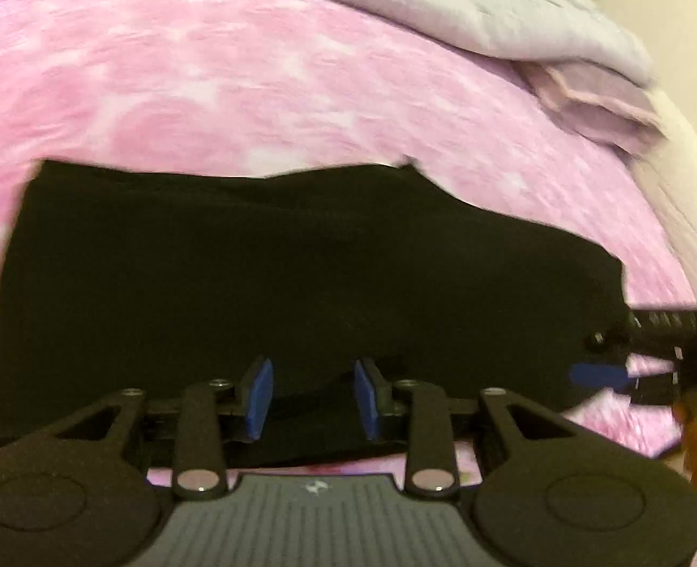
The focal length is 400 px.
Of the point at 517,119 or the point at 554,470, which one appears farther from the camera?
the point at 517,119

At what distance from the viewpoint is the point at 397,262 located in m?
0.32

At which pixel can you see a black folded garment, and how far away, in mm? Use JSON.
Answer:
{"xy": [281, 281], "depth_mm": 268}

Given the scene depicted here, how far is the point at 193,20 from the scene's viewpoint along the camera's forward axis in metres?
0.42

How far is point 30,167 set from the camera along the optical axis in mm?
226

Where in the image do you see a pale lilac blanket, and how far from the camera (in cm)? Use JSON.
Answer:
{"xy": [485, 7], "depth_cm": 72.5}

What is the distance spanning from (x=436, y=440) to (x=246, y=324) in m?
0.18

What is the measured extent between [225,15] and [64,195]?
1.274 feet

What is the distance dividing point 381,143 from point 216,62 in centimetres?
21.4

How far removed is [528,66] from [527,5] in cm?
16.9

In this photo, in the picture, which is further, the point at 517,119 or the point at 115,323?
the point at 517,119

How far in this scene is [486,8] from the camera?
2.370ft

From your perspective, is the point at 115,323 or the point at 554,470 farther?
the point at 115,323

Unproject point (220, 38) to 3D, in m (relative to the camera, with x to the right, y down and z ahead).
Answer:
(-0.156, -0.307, 0.416)

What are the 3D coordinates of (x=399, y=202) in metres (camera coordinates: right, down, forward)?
(0.047, -0.074, 0.361)

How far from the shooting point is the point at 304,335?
255 millimetres

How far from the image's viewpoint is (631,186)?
911 millimetres

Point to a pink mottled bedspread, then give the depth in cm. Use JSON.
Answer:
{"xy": [195, 77], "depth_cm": 36.2}

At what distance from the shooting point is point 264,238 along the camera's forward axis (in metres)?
0.28

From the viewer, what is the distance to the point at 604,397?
38.5 centimetres
